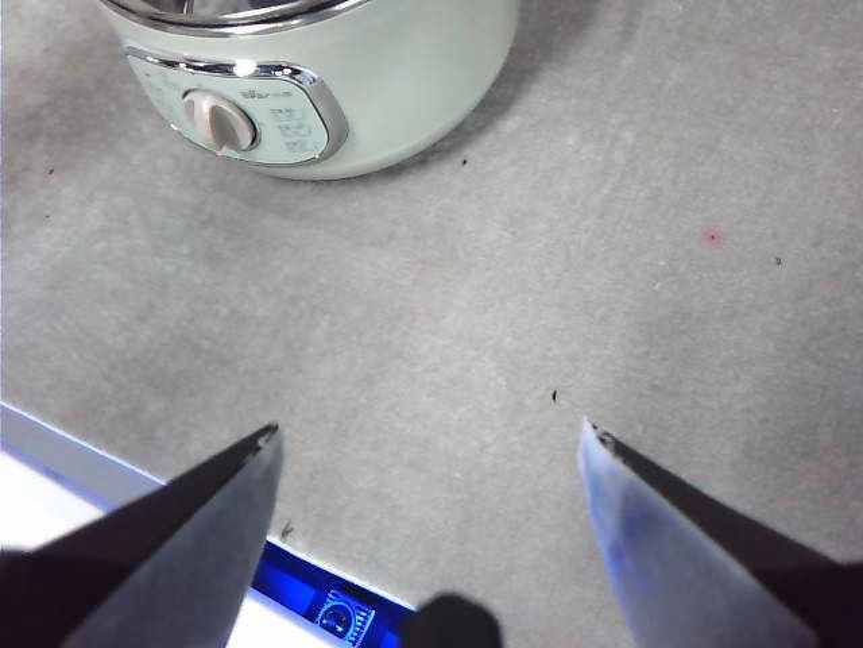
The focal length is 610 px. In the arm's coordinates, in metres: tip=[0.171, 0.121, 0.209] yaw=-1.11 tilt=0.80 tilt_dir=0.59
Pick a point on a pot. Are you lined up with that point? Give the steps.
Pot: at (406, 81)
Where the gripper would land if lowered straight down: (486, 528)
Offset right in the picture ≈ -0.036 m
Offset up in the picture ≈ 0.219 m
Picture right, in the arm's axes = (cos(yaw), sin(yaw)) = (cos(-1.11), sin(-1.11)) = (0.445, -0.896)
Picture up, in the arm's axes = (-sin(yaw), cos(yaw)) = (0.896, 0.445)
Move = offset right * picture right + offset up * picture up = -0.036 * (0.445, -0.896) + 0.219 * (0.896, 0.445) = (0.180, 0.130) m
Target = tip + move = (0.171, 0.121) + (0.180, 0.130) = (0.351, 0.251) m
Length of the move = sqrt(0.180^2 + 0.130^2) = 0.222 m
Lined up (within 0.02 m)? 0.222 >= 0.02, so no
